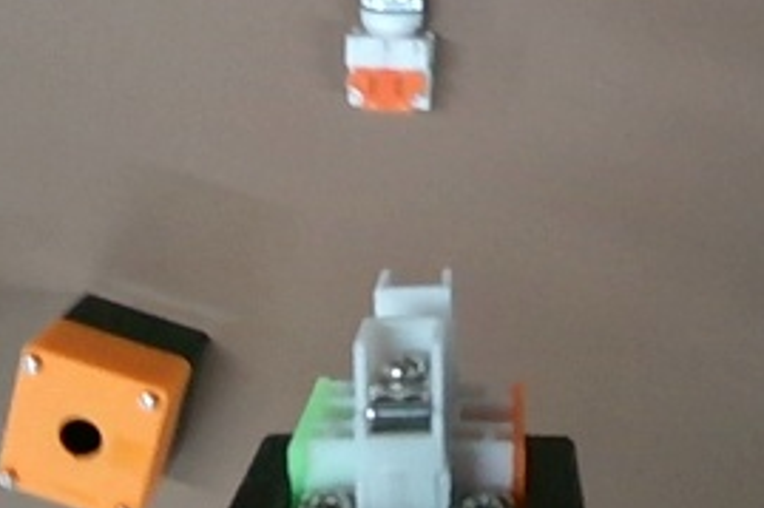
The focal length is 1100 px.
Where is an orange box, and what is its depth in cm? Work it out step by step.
Position in the image: (106, 378)
Opposite edges: (63, 503), (128, 306)
Size in the image = √((128 - 63)² + (503 - 306)²) = 207 px
Actual size ≈ 9.8 cm
Distance from the camera = focal length × actual size / size in the image = 1100 × 9.8 / 207 = 52.1 cm
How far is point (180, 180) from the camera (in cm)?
54.8
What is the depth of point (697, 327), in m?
0.55
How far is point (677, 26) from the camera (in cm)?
51.0
